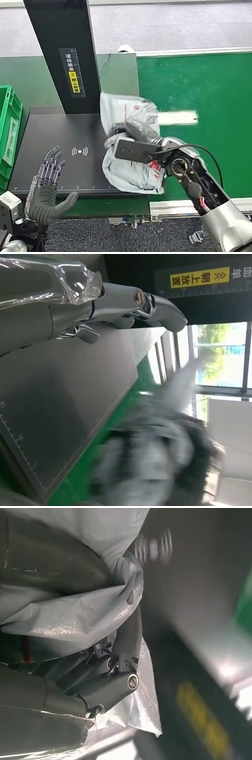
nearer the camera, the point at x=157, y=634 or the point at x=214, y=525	The point at x=214, y=525.
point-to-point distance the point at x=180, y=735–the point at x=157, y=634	7.0 inches.
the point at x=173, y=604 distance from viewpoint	15.4 inches.
